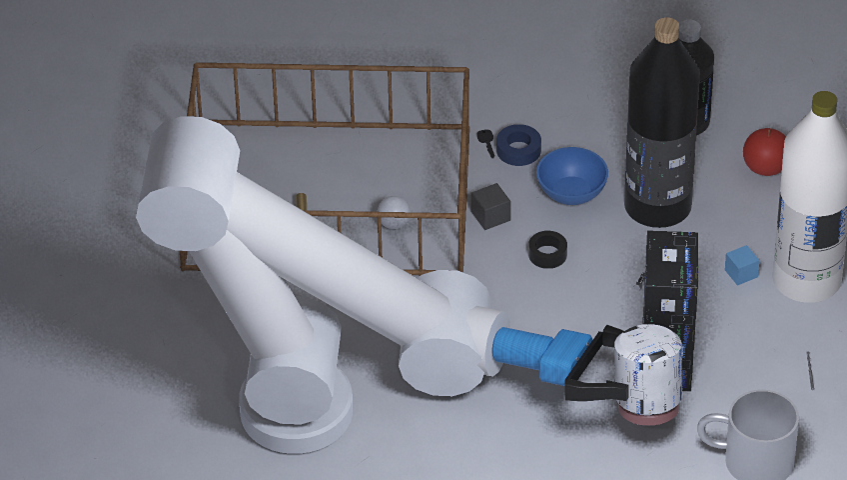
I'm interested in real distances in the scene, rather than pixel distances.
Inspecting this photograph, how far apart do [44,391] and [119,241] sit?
26.8 centimetres

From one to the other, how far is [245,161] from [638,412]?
28.40 inches

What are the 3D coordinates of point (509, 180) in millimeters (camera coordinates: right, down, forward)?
(113, -78, 4378)

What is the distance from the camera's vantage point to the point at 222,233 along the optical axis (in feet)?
12.470

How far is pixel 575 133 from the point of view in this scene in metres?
4.438

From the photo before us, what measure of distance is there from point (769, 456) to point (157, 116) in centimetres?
101.0

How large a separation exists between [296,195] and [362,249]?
0.398 metres

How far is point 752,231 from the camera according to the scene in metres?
4.307

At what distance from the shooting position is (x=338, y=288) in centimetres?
394.2

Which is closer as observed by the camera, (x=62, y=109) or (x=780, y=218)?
(x=780, y=218)

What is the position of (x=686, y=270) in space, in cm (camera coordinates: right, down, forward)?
(31.5, 3.6, 400.3)

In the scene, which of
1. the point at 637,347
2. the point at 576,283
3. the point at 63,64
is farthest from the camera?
the point at 63,64

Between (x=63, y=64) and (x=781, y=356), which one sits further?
(x=63, y=64)

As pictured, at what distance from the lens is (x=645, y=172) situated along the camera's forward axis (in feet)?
13.941

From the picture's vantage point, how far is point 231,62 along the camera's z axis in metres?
4.544

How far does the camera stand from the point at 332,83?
14.803ft

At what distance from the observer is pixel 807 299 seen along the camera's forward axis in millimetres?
4214
